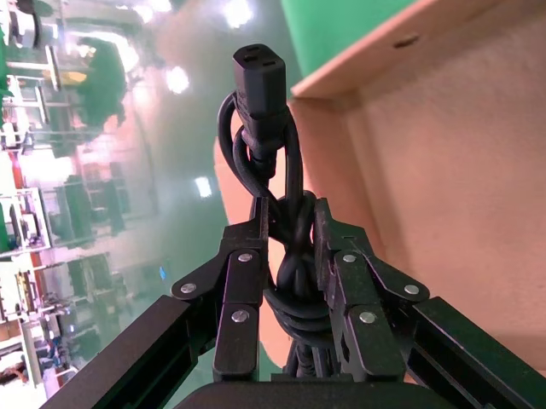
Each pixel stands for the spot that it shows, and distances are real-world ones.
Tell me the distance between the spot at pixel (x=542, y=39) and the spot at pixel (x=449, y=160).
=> 83 millimeters.
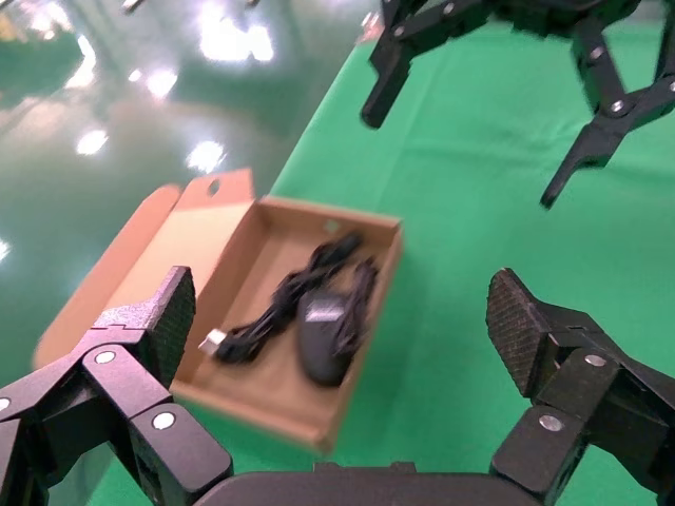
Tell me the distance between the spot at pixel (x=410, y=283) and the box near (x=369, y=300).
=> 58 millimeters.
